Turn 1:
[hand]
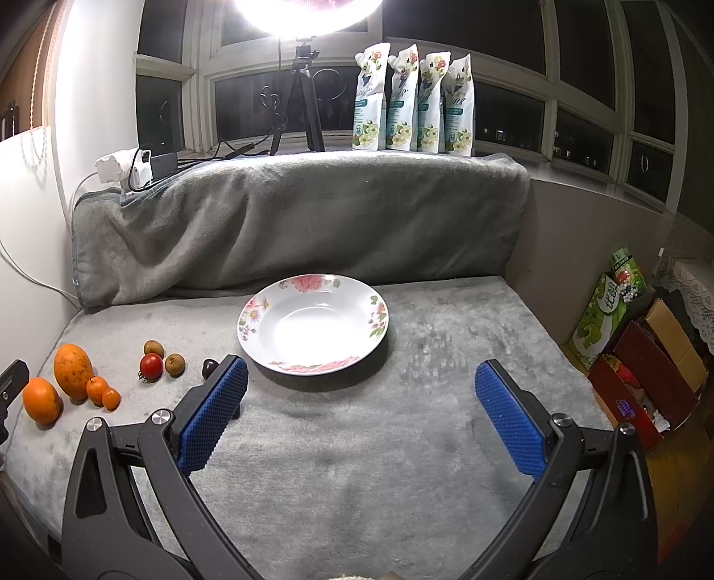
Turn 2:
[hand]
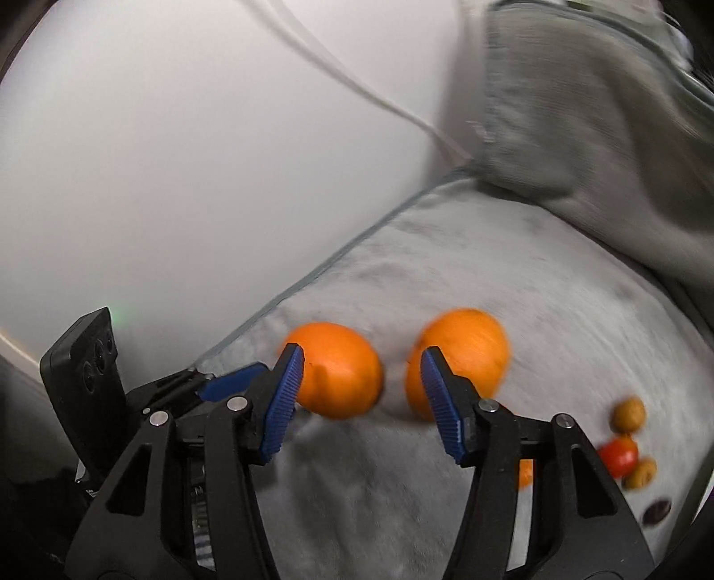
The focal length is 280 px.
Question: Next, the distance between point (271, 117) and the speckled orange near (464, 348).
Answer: approximately 20.3 cm

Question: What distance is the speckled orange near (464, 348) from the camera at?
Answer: approximately 13.2 cm

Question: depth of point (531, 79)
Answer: approximately 15.1 cm

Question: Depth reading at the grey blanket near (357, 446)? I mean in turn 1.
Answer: approximately 20.9 cm

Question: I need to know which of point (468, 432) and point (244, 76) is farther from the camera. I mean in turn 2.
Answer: point (244, 76)

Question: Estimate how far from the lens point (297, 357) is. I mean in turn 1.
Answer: approximately 29.6 cm

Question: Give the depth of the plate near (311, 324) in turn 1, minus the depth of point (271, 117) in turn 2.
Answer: 17.1 cm

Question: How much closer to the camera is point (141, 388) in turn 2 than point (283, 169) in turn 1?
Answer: 16.4 cm

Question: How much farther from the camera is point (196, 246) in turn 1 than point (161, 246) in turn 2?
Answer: 16.0 cm

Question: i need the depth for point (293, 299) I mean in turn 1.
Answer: approximately 37.1 cm

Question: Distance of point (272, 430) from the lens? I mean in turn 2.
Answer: approximately 7.6 cm

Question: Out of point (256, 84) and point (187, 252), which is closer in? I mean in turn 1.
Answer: point (187, 252)

